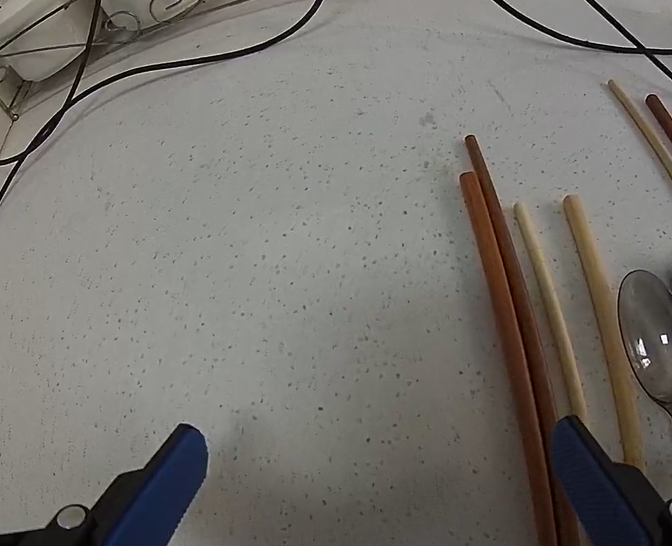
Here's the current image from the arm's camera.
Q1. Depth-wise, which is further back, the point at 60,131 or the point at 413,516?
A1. the point at 60,131

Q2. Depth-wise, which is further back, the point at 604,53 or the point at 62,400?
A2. the point at 604,53

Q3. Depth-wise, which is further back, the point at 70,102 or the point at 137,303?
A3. the point at 70,102

